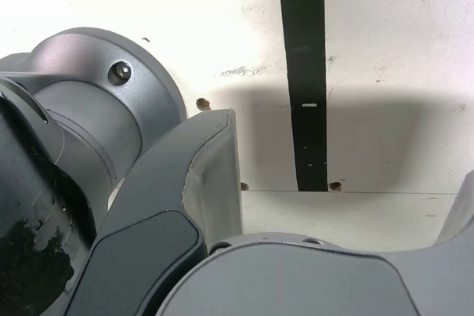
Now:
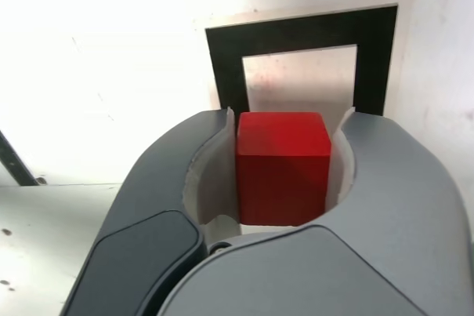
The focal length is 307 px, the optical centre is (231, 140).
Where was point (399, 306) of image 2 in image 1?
on the gripper
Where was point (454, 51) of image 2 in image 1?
out of view
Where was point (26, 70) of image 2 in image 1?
[435, 42]
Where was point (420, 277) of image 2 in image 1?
on the gripper
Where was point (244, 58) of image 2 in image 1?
out of view
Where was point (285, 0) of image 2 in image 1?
out of view
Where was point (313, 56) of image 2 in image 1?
out of view
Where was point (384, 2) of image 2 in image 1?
out of view
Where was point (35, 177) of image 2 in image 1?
[330, 182]
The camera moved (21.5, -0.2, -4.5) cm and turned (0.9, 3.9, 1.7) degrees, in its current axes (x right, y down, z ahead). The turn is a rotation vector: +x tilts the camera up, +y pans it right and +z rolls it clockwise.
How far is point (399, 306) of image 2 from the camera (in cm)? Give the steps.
Match in image 1: it moves with the camera, so can't triangulate
Estimated depth ≈ 4.8 cm
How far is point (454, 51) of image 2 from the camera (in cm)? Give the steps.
Match in image 1: out of view, so can't triangulate
Estimated depth ≈ 15.6 cm
